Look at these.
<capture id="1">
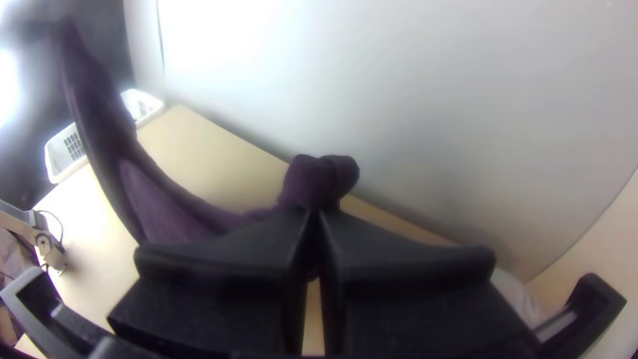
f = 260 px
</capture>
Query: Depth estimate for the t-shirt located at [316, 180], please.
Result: About 4.1 inches.
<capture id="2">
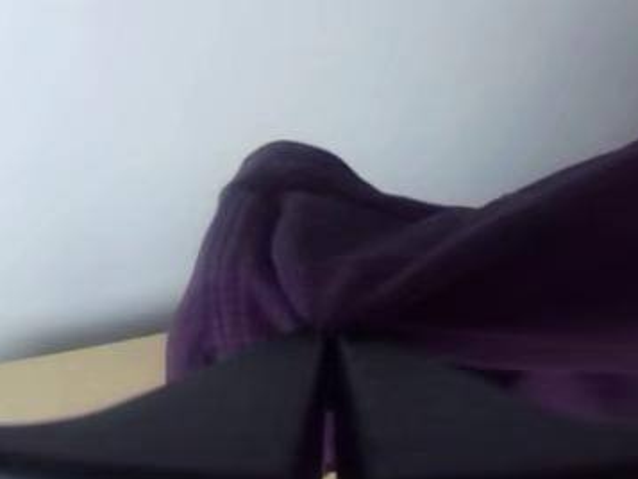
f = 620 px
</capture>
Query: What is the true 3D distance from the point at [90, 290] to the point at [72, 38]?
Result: About 12.1 inches.
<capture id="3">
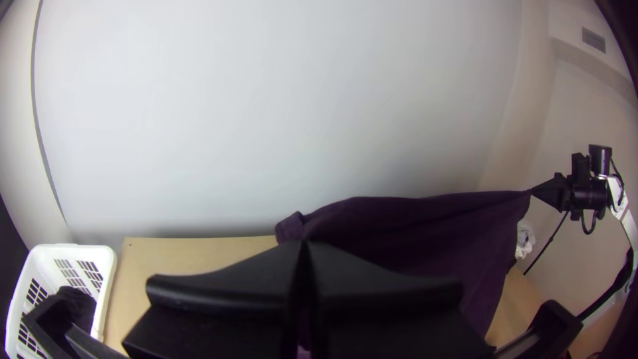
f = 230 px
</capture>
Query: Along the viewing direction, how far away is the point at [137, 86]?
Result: About 15.0 inches.
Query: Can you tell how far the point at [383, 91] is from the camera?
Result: About 20.9 inches.
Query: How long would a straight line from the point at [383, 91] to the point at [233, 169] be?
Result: About 17.0 inches.
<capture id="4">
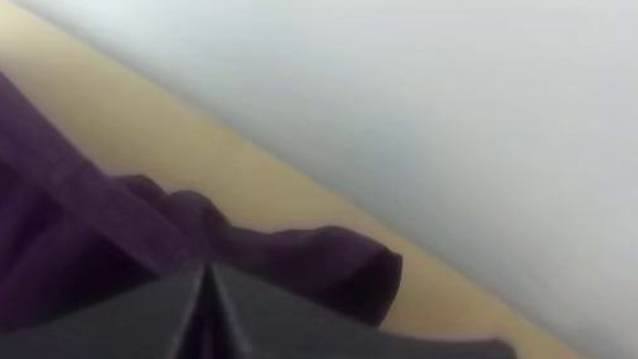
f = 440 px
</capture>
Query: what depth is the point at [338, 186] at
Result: About 19.2 inches.
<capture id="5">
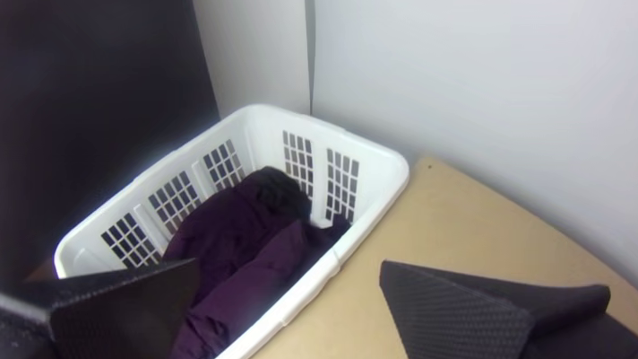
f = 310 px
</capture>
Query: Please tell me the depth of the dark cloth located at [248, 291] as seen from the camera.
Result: About 17.1 inches.
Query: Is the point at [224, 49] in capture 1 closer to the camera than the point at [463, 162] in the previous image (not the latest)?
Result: No.
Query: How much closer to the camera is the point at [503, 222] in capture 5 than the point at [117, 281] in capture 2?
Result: 10.8 inches.
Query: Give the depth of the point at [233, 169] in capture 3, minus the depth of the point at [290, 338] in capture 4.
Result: 19.5 inches.
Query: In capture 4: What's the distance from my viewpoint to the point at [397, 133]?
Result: About 17.1 inches.
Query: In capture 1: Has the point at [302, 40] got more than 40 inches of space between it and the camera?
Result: No.
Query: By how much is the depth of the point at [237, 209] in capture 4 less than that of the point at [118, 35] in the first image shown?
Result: 28.9 inches.
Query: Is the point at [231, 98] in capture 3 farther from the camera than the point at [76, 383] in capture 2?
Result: No.
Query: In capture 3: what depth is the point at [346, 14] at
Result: About 16.1 inches.
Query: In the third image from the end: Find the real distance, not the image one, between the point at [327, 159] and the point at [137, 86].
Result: About 20.0 inches.
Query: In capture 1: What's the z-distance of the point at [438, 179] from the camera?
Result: About 24.4 inches.
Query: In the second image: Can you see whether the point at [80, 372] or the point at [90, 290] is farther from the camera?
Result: The point at [90, 290].
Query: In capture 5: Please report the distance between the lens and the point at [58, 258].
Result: About 15.4 inches.
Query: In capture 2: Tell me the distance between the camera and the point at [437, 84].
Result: About 25.5 inches.
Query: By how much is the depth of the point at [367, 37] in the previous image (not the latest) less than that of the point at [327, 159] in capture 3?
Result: 7.8 inches.
